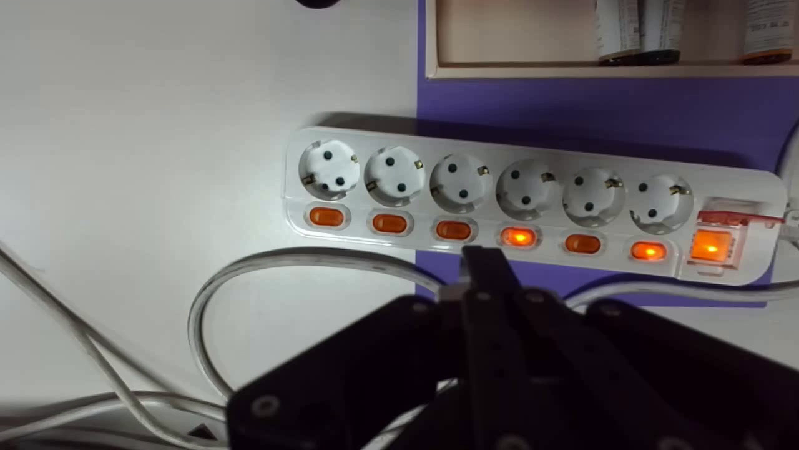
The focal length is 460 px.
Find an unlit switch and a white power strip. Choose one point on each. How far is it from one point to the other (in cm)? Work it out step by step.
Unlit switch: at (454, 230), depth ≈ 29.8 cm
White power strip: at (546, 219), depth ≈ 29.4 cm
Offset across the image ≈ 5.9 cm
Depth offset = 29.8 - 29.4 = 0.4 cm
Straight-line distance = √(offset across the image² + depth offset²) = √(5.9² + 0.4²) = 5.9 cm
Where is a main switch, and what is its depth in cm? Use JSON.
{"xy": [712, 245], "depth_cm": 29.2}
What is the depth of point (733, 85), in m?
0.308
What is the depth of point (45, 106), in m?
0.329
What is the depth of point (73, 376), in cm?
37.3
